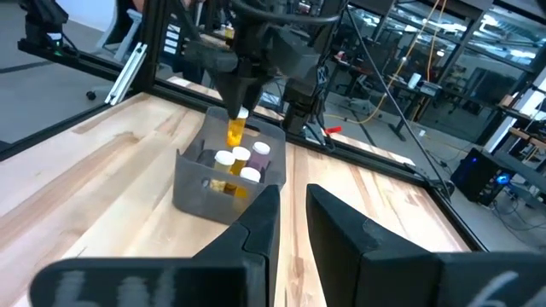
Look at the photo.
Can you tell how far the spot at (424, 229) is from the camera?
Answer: Estimated at 521 mm.
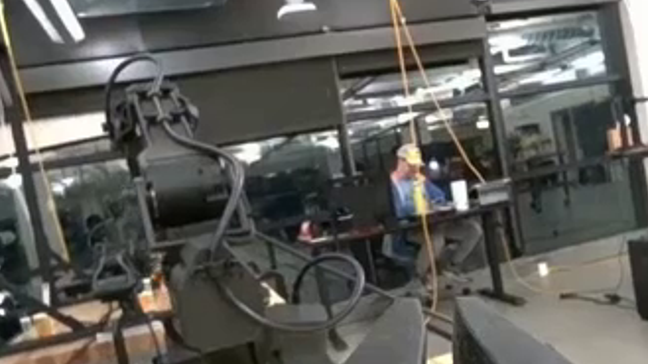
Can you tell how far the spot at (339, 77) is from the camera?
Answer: Estimated at 5298 mm.
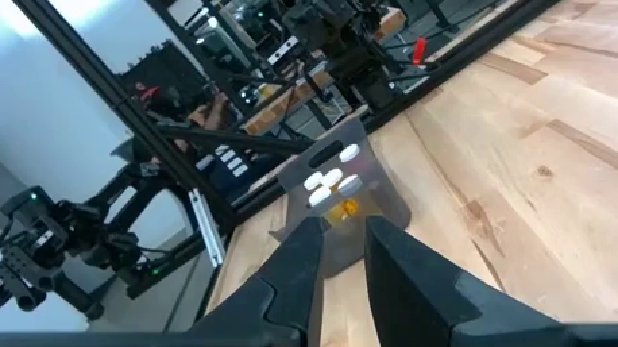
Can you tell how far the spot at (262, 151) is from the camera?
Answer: Estimated at 804 mm.
